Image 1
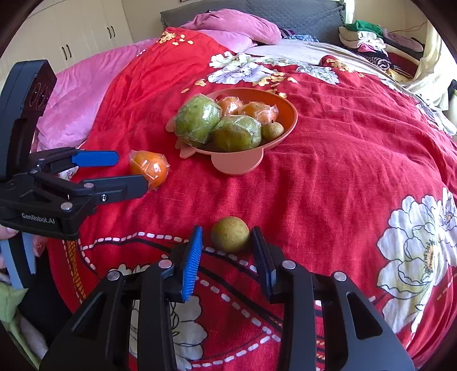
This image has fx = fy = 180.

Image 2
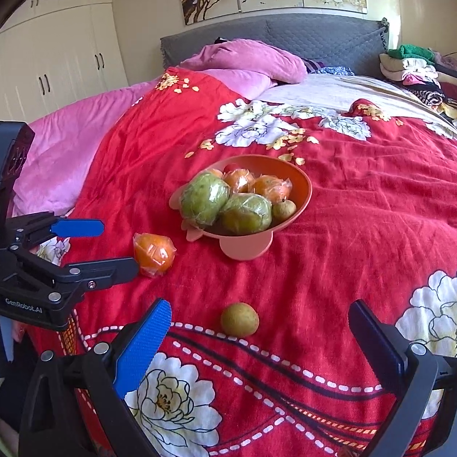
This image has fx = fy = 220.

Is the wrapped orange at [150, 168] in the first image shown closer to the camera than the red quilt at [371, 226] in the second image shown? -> yes
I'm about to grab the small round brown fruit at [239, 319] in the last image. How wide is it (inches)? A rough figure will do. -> 1 inch
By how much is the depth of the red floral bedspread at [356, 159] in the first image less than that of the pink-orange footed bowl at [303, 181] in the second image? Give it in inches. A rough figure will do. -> 4 inches
